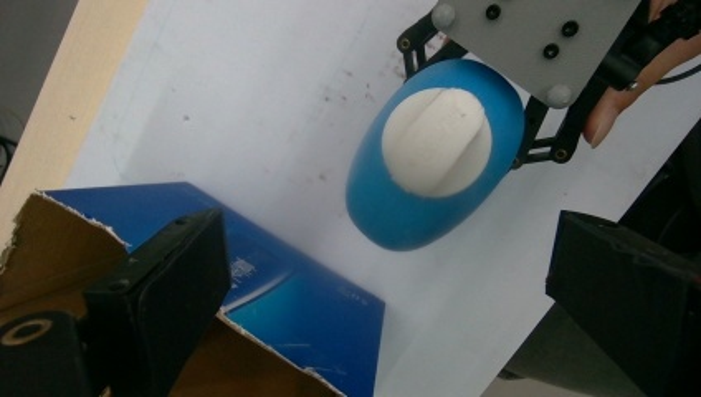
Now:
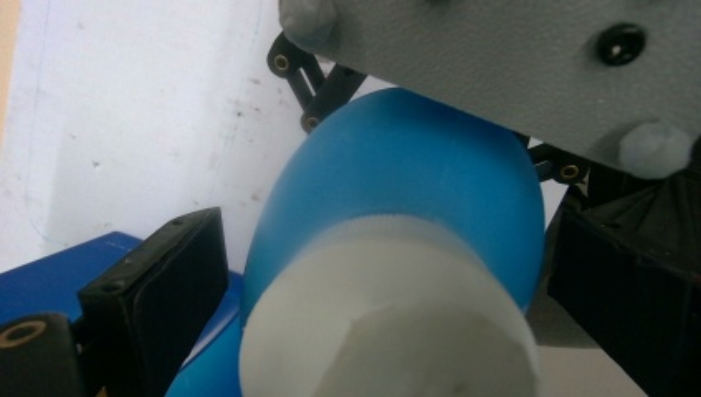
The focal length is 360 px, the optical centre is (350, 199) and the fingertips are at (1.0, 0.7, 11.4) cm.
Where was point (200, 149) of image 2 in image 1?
[284, 123]
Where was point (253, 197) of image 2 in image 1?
[321, 176]
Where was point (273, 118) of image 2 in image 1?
[356, 108]
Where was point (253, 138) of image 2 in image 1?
[334, 122]
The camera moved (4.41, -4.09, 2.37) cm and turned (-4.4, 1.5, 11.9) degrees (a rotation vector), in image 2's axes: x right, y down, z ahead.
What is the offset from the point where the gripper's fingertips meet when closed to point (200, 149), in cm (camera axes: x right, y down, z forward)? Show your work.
In image 1: (284, 123)
Lens distortion: small
Corrected for the turn = (284, 123) rotated by (4.4, -1.5, -11.9) degrees = (255, 110)
Disparity in x = 255 - 200 = 55 px
Pixels from centre = 255 - 350 = -95 px
Depth = (focal length * move right - pixels from centre * move ahead) / disparity = (360 * 4.41 - (-95) * 2.37) / 55 = (1587.6 - (-225.15)) / 55 = 1812.75 / 55 = 33.0 cm
Right of the camera = (x - centre x) * depth / focal length = (200 - 350) * 33.0 / 360 = -13.8 cm
Down from the camera = (y - centre y) * depth / focal length = (149 - 199) * 33.0 / 360 = -4.6 cm
From the fingertips = (right, down, depth) - fingertips = (-13.8, -4.6, 33.0) - (1.0, 0.7, 11.4) = (-14.8, -5.3, 21.6) cm
Between the fingers? no
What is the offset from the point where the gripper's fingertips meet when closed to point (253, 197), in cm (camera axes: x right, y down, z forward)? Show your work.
In image 1: (321, 176)
Lens distortion: small
Corrected for the turn = (321, 176) rotated by (4.4, -1.5, -11.9) degrees = (304, 156)
Disparity in x = 304 - 253 = 51 px
Pixels from centre = 304 - 350 = -46 px
Depth = (focal length * move right - pixels from centre * move ahead) / disparity = (360 * 4.41 - (-46) * 2.37) / 51 = (1587.6 - (-109.02)) / 51 = 1696.62 / 51 = 33.3 cm
Right of the camera = (x - centre x) * depth / focal length = (253 - 350) * 33.3 / 360 = -9.0 cm
Down from the camera = (y - centre y) * depth / focal length = (197 - 199) * 33.3 / 360 = -0.2 cm
From the fingertips = (right, down, depth) - fingertips = (-9.0, -0.2, 33.3) - (1.0, 0.7, 11.4) = (-10.0, -0.9, 21.9) cm
Between the fingers? no
